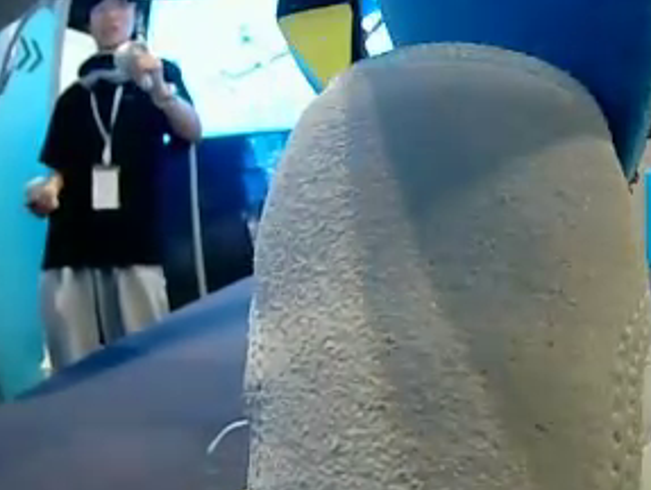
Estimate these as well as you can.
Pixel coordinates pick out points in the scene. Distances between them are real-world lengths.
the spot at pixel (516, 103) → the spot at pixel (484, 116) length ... 0.5 centimeters
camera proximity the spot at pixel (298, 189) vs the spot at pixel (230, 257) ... the spot at pixel (298, 189)
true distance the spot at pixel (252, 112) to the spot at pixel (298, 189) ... 186.9 centimeters
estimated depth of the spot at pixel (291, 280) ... 6.4 centimeters
